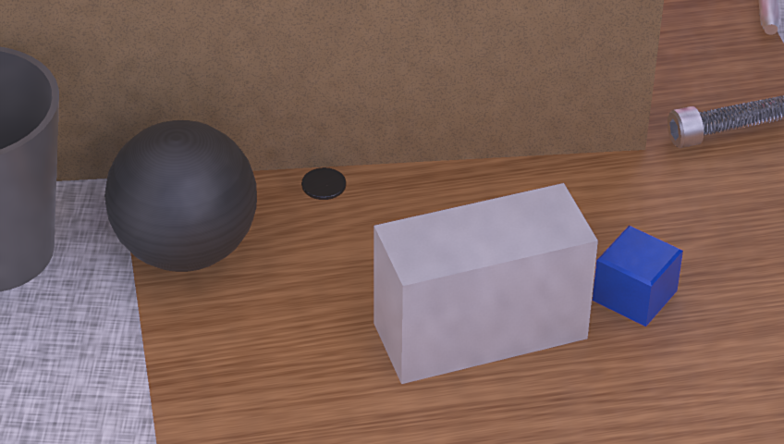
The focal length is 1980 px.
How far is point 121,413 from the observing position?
824mm

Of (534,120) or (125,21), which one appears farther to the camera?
(534,120)

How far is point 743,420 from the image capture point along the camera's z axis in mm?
822

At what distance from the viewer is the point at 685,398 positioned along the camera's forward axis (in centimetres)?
83.1

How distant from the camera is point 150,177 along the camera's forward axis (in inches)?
33.07

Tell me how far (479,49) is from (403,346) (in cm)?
15.4

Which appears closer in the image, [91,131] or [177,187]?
[177,187]

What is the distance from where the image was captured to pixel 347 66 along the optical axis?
0.90 metres

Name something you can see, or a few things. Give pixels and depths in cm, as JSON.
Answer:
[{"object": "bolt", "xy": [720, 119], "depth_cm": 94.3}]

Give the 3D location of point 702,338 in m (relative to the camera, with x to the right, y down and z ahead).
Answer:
(0.134, 0.050, 0.856)

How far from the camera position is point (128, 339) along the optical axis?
85.4cm

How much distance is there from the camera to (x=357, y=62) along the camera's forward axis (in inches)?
35.23

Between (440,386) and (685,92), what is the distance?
0.23 metres

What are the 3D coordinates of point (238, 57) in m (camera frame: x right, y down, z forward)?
(-0.069, -0.074, 0.887)

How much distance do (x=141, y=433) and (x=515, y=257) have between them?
17.0cm

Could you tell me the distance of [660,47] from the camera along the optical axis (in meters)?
1.00

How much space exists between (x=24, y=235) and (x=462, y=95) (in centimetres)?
21.0

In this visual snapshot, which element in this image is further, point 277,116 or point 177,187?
point 277,116
